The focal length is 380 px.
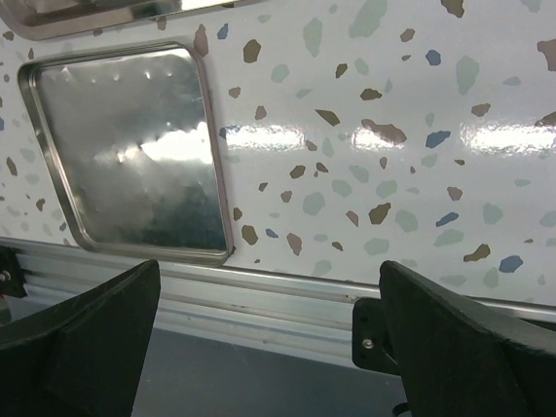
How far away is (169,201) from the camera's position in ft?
1.13

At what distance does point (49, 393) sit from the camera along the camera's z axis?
7.3 centimetres

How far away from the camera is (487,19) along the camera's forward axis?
0.714ft

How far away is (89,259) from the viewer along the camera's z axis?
41.2 cm

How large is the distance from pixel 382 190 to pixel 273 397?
257mm

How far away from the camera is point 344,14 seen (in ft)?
0.79

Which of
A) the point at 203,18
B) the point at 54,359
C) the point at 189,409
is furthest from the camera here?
the point at 189,409

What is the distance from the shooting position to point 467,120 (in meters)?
0.24

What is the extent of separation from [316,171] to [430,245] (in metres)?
0.10

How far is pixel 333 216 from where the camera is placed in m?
0.30

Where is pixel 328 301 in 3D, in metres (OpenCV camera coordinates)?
(0.044, 0.080, 0.329)

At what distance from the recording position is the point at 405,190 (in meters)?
0.27

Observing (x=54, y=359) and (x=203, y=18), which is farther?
(x=203, y=18)

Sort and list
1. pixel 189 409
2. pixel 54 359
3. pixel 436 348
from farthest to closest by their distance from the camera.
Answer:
pixel 189 409, pixel 436 348, pixel 54 359

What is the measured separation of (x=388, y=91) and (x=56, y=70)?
0.28 m

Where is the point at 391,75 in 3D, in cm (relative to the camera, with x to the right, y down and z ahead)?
(7.2, -8.4, 24.5)

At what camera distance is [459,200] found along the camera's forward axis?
0.26m

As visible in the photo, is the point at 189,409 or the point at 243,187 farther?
the point at 189,409

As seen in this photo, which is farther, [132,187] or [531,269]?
[132,187]

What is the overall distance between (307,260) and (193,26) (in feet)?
0.65

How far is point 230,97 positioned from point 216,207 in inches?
3.66

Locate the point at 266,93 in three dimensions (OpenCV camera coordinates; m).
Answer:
(-0.008, -0.082, 0.277)

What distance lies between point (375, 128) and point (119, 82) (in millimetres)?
208
